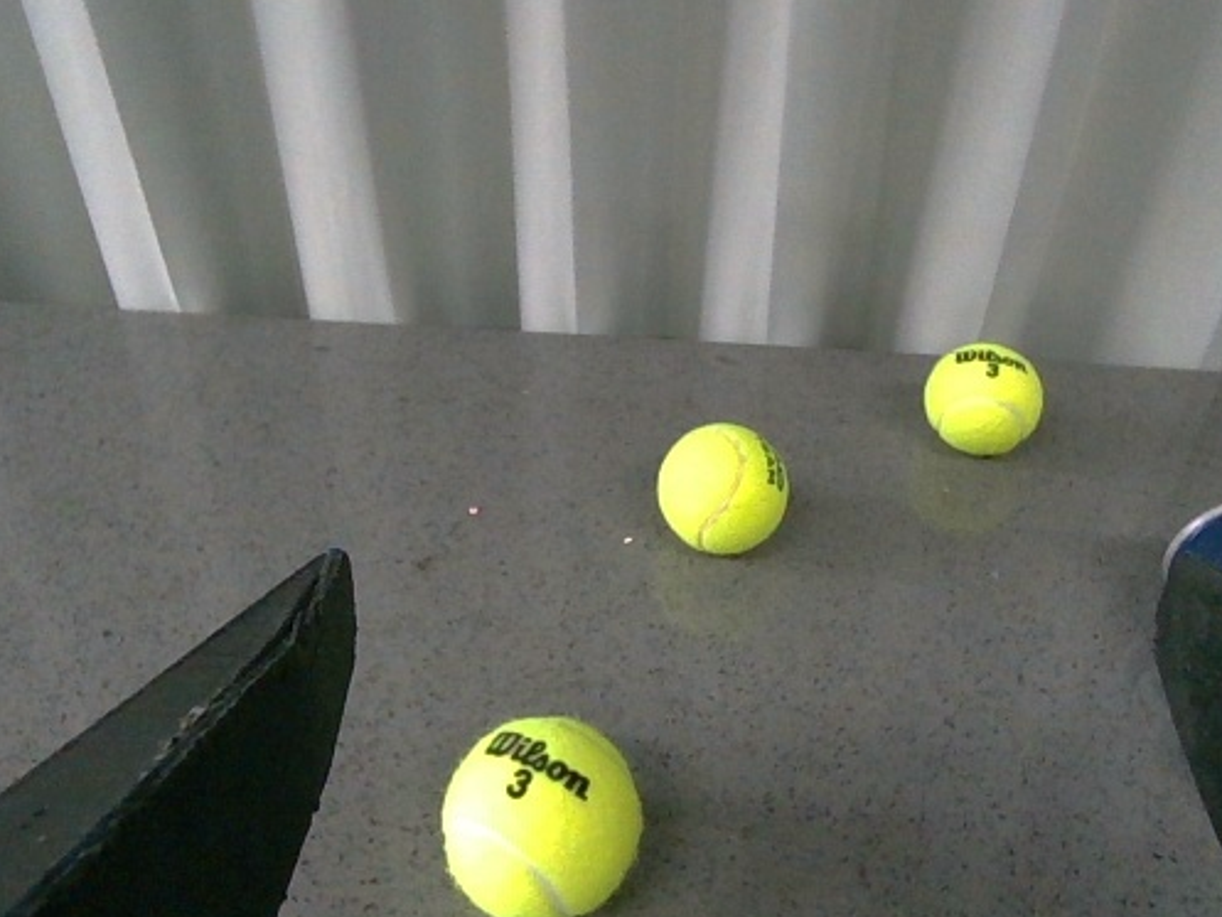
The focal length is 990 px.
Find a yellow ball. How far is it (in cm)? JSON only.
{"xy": [984, 387], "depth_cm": 57.6}
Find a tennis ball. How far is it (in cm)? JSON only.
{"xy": [542, 814], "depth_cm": 31.4}
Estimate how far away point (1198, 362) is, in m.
0.706
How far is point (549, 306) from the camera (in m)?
0.711
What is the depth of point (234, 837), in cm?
7.7
